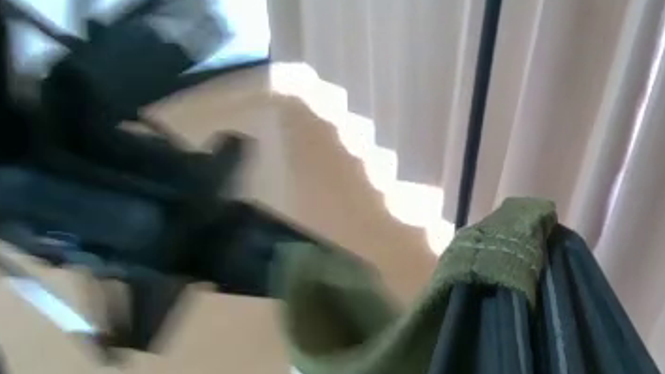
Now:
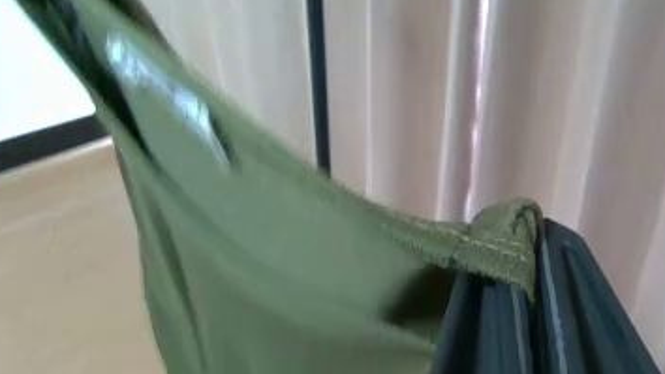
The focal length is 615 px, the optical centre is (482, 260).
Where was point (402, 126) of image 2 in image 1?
[559, 97]
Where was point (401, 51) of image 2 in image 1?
[573, 18]
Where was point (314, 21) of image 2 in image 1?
out of view
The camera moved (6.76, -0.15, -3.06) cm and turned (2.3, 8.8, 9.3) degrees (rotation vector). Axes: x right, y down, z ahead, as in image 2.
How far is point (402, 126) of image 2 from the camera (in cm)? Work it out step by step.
Same point in image 1: (559, 97)
Lens distortion: small
Corrected for the turn = (559, 97) rotated by (-2.3, -8.8, -9.3) degrees = (439, 121)
Disparity in x = 439 - 402 = 37 px
Pixels from centre = 439 - 482 = -43 px
Depth = (focal length * move right - pixels from centre * move ahead) / disparity = (615 * 6.76 - (-43) * (-3.06)) / 37 = (4157.4 - 131.58) / 37 = 4025.82 / 37 = 108.8 cm
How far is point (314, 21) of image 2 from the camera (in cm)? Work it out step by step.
Same point in image 1: out of view, so can't triangulate
Estimated depth ~ 83.1 cm
